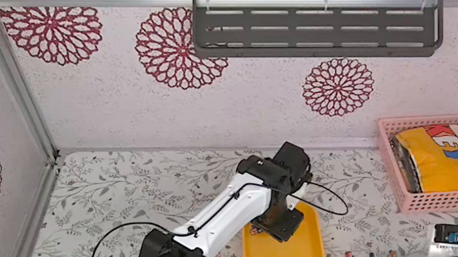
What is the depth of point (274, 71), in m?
1.12
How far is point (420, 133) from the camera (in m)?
1.17
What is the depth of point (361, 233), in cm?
108.6
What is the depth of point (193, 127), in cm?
123.4
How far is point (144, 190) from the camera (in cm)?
116.8
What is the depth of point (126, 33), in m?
1.03
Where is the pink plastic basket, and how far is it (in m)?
(437, 161), 1.091 m
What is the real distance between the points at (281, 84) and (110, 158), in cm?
47.6
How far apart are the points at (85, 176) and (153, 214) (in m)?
0.22
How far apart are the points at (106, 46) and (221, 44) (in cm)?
25.3
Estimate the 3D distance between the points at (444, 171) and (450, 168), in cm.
1.3
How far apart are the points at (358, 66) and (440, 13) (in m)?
0.23
